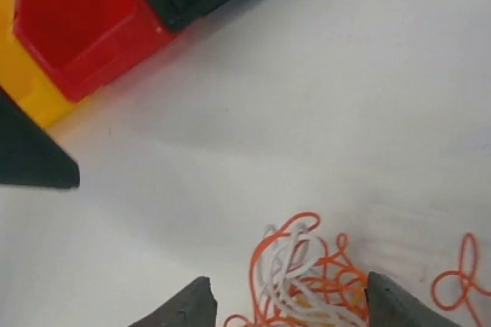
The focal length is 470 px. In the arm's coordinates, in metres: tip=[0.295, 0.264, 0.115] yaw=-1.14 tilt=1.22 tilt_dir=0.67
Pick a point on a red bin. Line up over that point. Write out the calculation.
Red bin: pixel (84, 21)
Where the gripper would land: (410, 312)
Offset right in the image ≈ -0.268 m
Offset up in the image ≈ 0.271 m
Image right, in the arm's axes = (cos(yaw), sin(yaw)) = (cos(-1.14), sin(-1.14)) = (0.418, -0.909)
Image up, in the arm's axes = (-sin(yaw), cos(yaw)) = (0.909, 0.418)
Move = offset right × image right + offset up × image up = -0.268 × (0.418, -0.909) + 0.271 × (0.909, 0.418) = (0.134, 0.357) m
Goal = tip + move = (0.295, 0.264) + (0.134, 0.357) = (0.429, 0.621) m
Length of the move = √(0.134² + 0.357²) = 0.381 m
Lined up already (within 0.02 m)? 0.381 ≥ 0.02, so no
